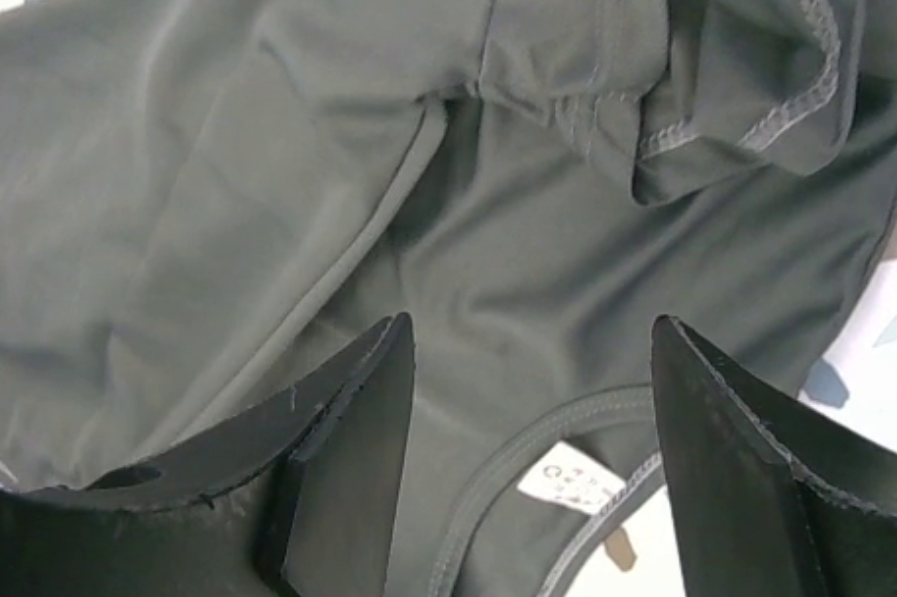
how much distance between gripper fingers and the grey cloth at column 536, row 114
Measure in metres. No need to be exact. -> Approximately 0.11 meters.
